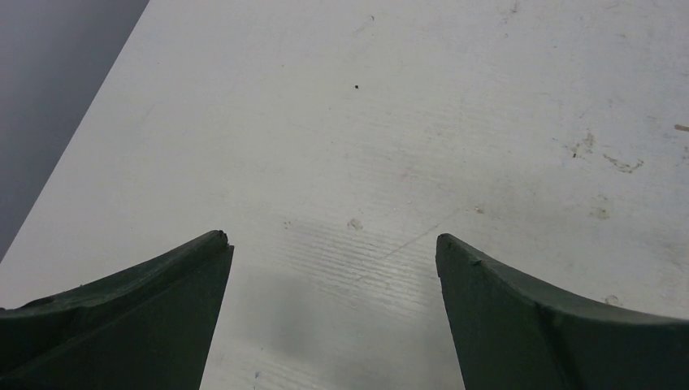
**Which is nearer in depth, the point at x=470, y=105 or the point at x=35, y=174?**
point at x=470, y=105

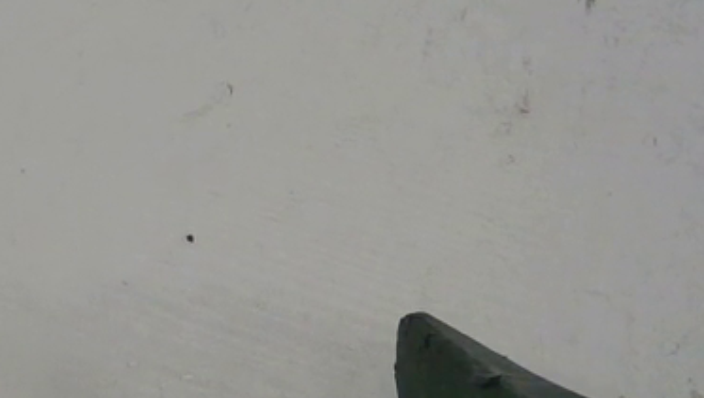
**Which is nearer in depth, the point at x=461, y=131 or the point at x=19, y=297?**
point at x=19, y=297

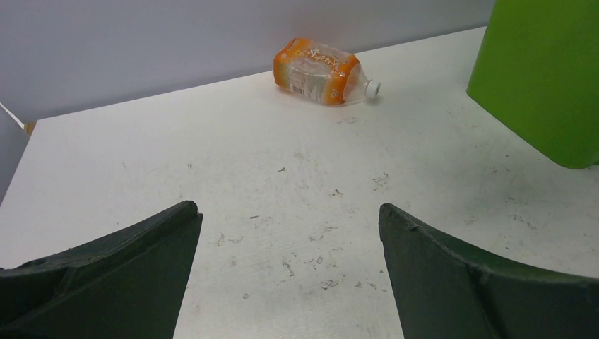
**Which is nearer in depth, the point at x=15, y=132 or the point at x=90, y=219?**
point at x=90, y=219

